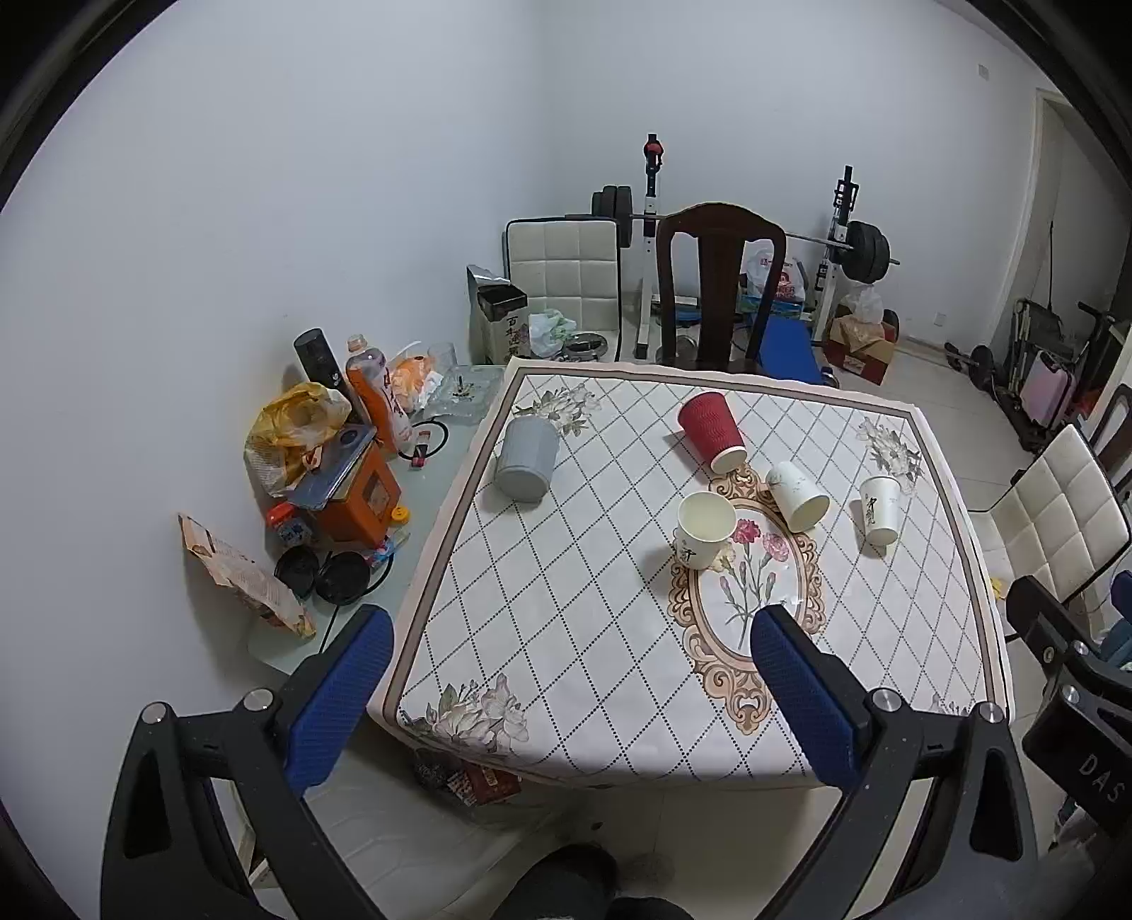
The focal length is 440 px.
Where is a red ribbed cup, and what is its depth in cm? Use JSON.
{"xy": [705, 417], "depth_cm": 63.1}
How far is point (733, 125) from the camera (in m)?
1.52
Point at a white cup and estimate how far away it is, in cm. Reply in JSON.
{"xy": [705, 515], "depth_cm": 49.5}
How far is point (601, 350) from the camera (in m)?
1.41
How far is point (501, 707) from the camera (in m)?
0.44
